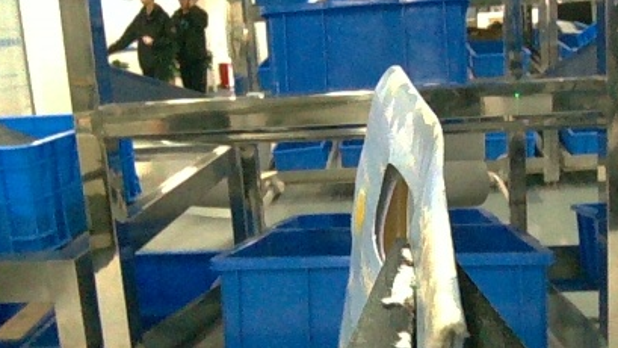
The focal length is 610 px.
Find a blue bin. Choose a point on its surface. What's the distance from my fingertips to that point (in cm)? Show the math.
Where the fingertips would meet: pixel (411, 261), depth ≈ 10.0 cm
Blue bin: pixel (336, 44), depth ≈ 103.2 cm
Forward = object depth - fingertip depth = 103.2 - 10.0 = 93.2 cm
Right of the fingertips ≈ -4.7 cm
Down from the fingertips ≈ -15.5 cm
Straight-line distance = √(forward² + right² + down²) = √(93.2² + (-4.7)² + (-15.5)²) = 94.6 cm
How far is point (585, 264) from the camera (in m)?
1.431
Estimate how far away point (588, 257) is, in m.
1.404
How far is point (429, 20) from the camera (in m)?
1.017
